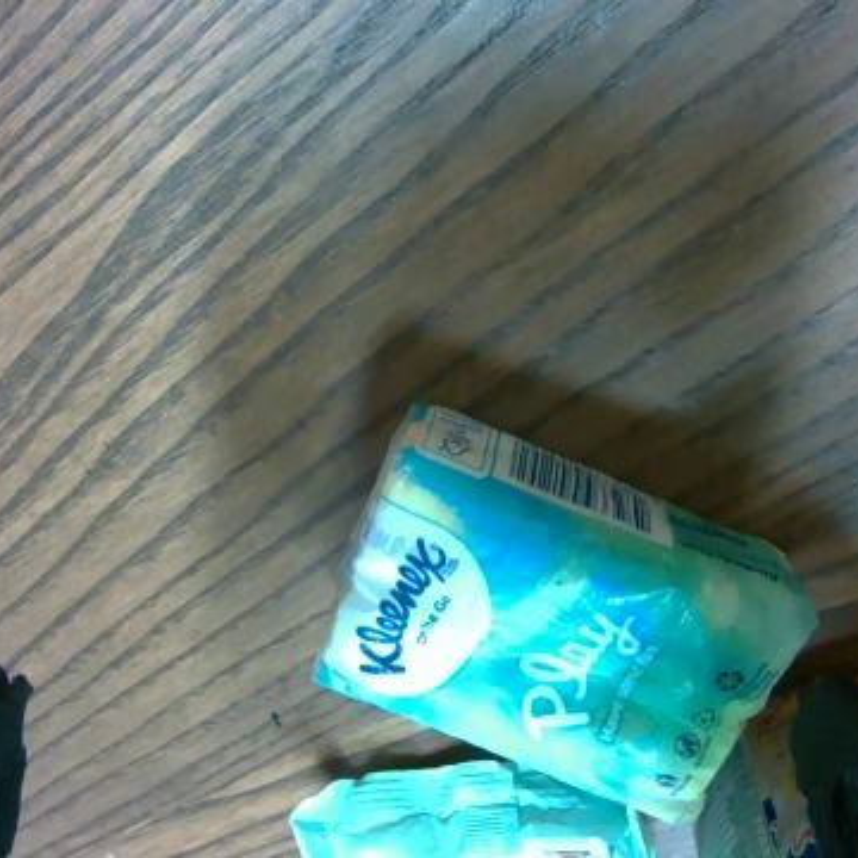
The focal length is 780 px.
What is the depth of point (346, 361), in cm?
14.5
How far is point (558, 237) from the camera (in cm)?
13.1
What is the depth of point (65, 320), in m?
0.151
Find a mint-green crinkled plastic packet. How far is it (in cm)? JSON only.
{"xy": [568, 623], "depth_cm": 12.7}
